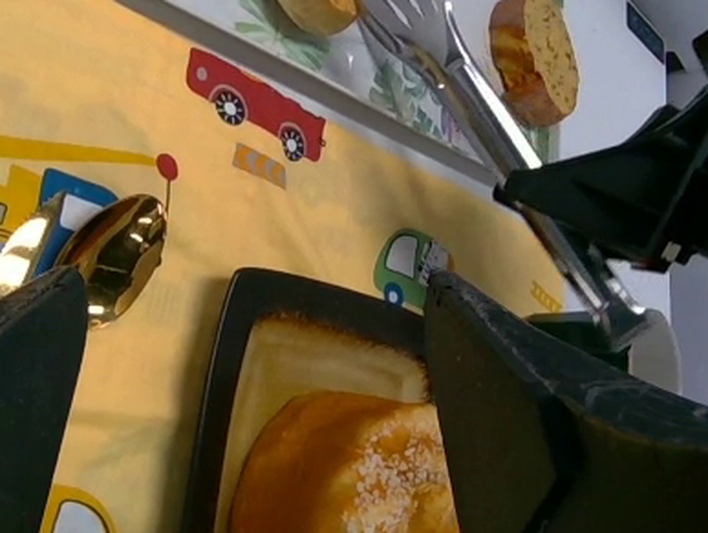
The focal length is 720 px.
spatial distance the spot at <410, 424> to the bun @ <348, 528>: 6 cm
spatial distance the spot at <368, 140> to the spot at <615, 310>: 18 cm
spatial distance the spot at <670, 207> to the spot at <134, 431>: 28 cm
spatial distance the spot at <586, 270> to the spot at <692, 310>: 52 cm
the spot at <692, 310>/the spot at <368, 140> farther from lens: The spot at <692, 310>
